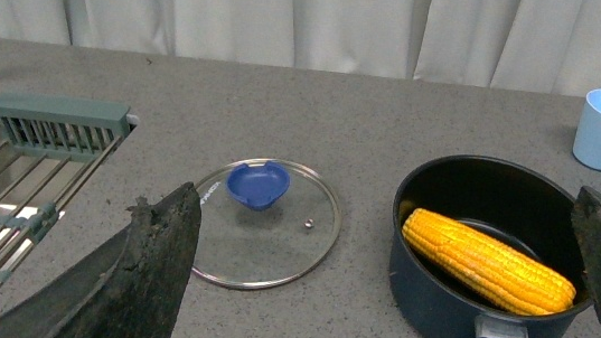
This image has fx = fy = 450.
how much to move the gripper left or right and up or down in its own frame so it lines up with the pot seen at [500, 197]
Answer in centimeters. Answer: 14.7 cm to the right, 22.1 cm down
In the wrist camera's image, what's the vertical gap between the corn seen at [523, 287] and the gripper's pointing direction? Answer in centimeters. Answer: 20.9 cm down
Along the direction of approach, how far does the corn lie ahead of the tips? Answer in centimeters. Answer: 14.6 cm
